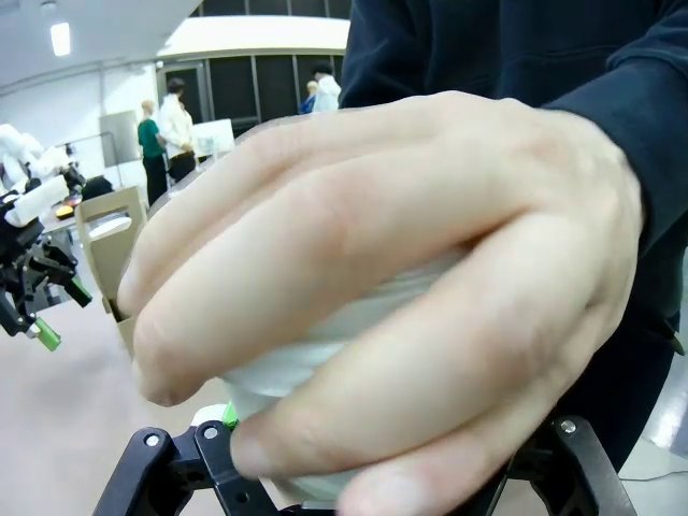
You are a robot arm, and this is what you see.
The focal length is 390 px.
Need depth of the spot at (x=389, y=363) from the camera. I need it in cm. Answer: About 6.2 cm
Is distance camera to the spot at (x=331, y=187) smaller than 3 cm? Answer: No
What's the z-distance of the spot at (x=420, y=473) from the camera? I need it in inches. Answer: About 2.5 in
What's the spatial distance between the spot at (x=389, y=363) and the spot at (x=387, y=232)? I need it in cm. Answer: About 2.2 cm
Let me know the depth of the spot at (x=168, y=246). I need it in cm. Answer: About 8.2 cm
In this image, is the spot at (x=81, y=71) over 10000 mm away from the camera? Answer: No
